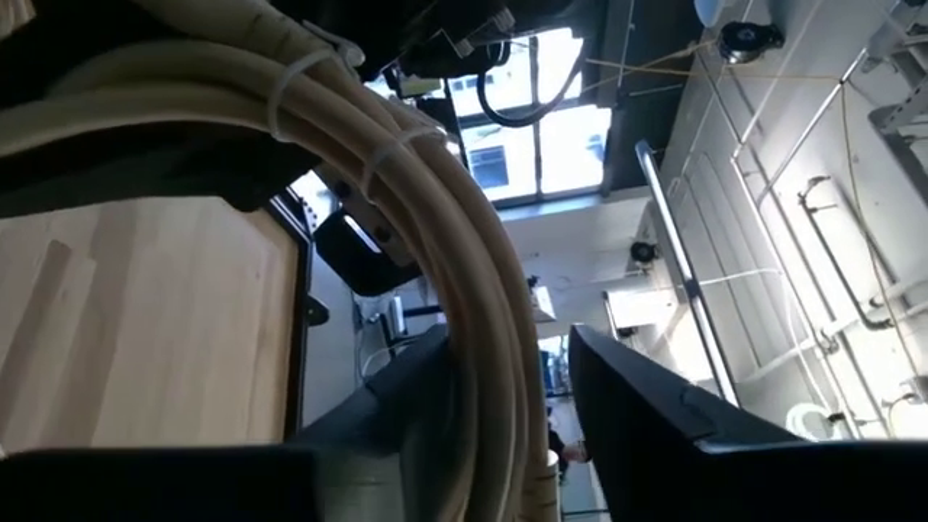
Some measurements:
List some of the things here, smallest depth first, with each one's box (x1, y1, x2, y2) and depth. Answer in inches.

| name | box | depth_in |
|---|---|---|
| metal wall pipe | [742, 302, 928, 383] | 126.8 |
| window | [541, 106, 610, 194] | 196.6 |

